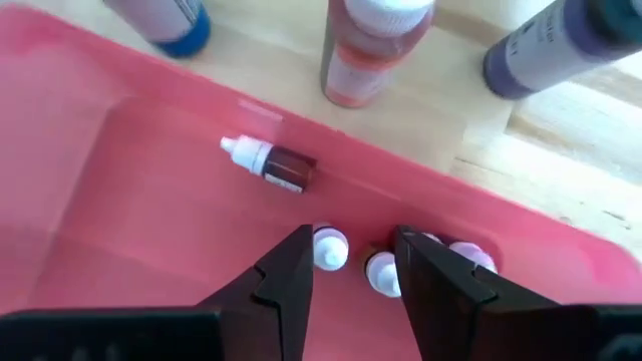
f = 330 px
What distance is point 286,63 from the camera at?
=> 18 centimeters.
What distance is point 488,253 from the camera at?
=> 18 centimeters.
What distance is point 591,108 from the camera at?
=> 19 centimeters.
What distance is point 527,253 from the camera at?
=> 18 centimeters.
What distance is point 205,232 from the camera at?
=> 17 centimeters.
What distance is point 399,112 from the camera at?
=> 18 centimeters.
